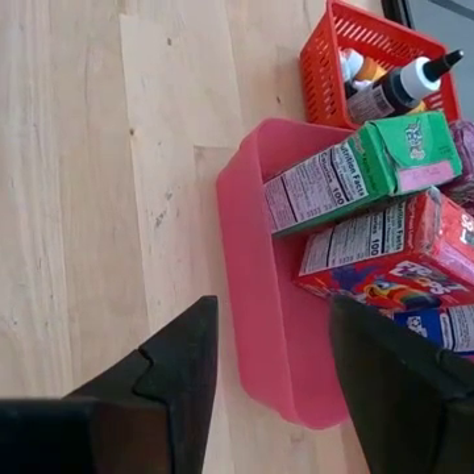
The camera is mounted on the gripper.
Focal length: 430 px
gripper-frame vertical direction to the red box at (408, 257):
down
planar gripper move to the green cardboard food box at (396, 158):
right 3.1 in; up 0.6 in
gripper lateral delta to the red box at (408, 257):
right 3.5 in
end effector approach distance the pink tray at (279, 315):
4.4 in
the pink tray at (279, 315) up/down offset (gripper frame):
down 2.6 in
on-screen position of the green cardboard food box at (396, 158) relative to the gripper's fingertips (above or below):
above
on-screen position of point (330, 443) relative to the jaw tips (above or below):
below
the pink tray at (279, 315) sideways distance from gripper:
right 0.6 in
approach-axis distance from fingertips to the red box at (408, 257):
4.8 in
